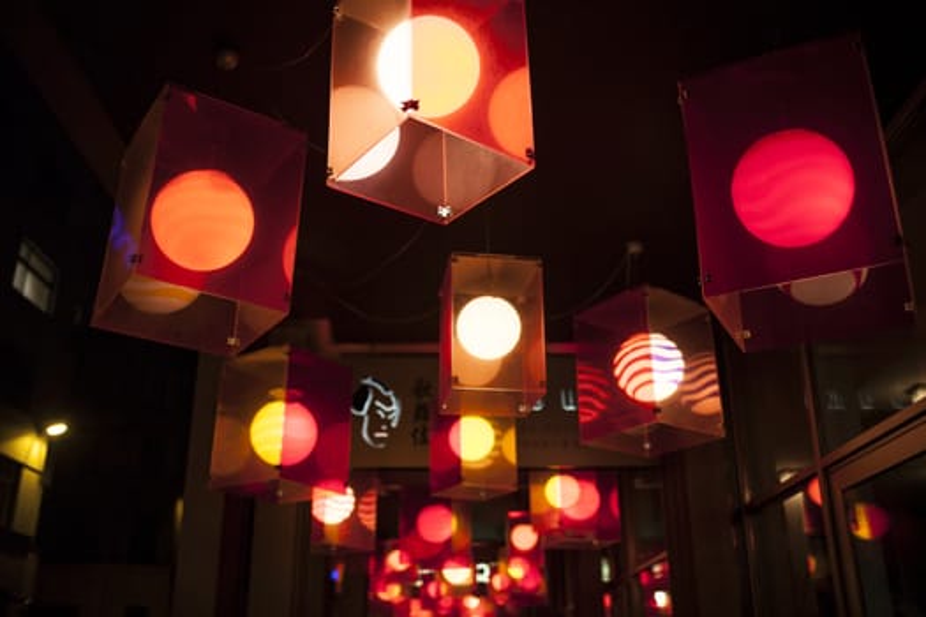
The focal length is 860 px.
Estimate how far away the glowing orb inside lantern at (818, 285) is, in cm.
252.1
